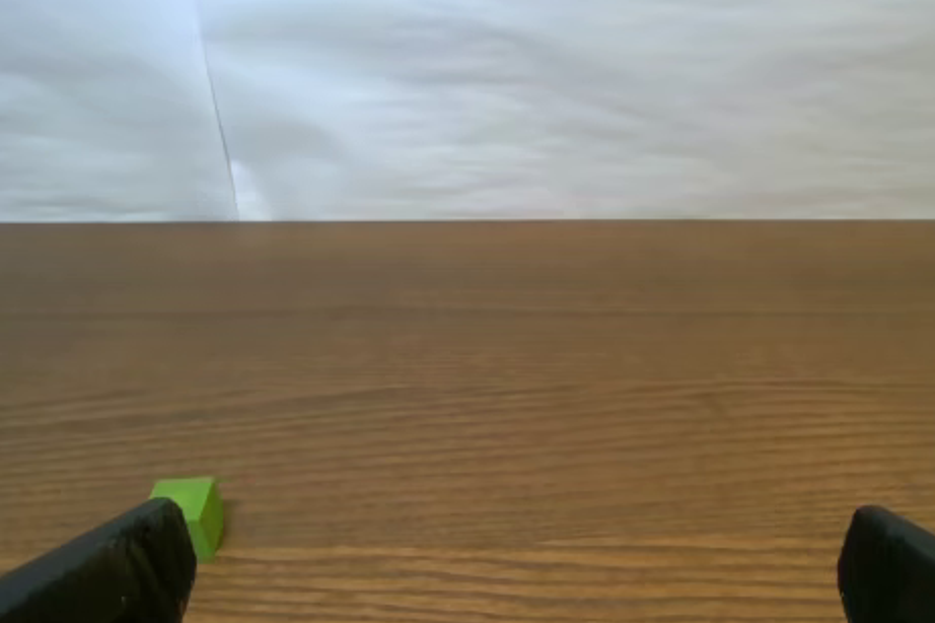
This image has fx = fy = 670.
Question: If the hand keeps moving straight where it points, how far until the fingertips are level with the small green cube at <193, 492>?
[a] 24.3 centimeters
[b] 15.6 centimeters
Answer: [b]

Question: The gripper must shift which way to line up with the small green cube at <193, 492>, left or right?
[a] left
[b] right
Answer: [a]

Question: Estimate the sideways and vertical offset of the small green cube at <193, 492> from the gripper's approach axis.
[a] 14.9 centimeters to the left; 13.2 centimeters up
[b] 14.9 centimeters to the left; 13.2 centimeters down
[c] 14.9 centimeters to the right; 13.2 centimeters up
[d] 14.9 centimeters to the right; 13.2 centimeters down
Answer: [b]

